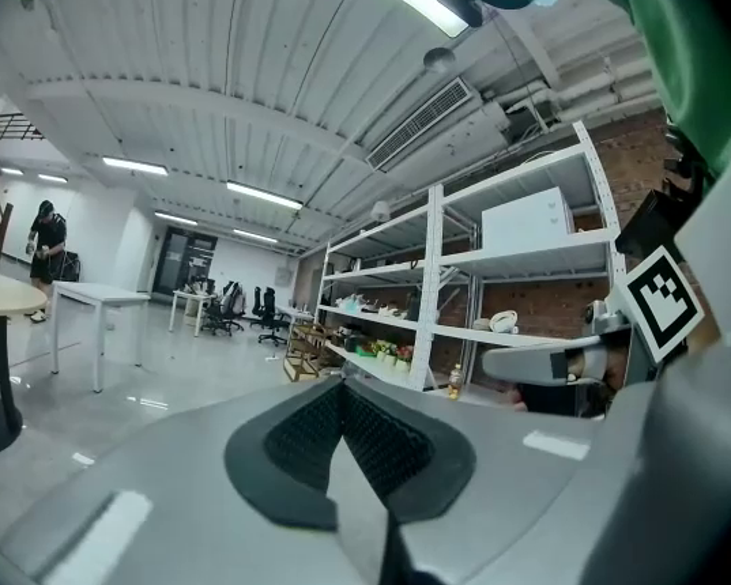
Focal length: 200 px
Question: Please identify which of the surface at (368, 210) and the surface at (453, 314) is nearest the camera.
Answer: The surface at (453, 314).

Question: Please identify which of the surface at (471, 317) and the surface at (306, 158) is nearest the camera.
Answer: The surface at (471, 317).

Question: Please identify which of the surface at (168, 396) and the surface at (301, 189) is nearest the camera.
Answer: The surface at (168, 396).

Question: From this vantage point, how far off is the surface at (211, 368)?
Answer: Roughly 6.6 ft.

